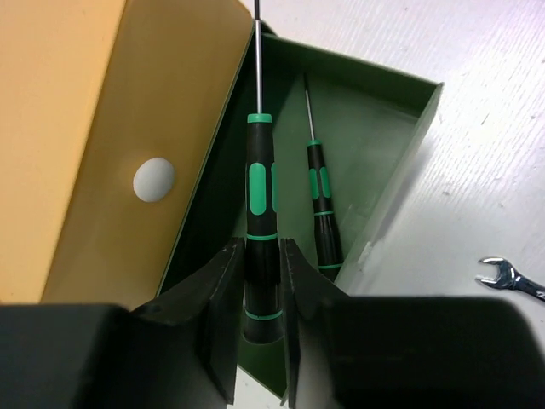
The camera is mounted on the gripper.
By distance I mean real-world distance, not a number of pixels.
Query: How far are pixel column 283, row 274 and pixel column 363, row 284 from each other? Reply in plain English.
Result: About 0.189 m.
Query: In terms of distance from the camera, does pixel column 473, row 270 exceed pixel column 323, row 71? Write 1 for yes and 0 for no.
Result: 1
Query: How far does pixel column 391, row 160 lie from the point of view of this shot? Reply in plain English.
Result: I'd say 0.207 m.
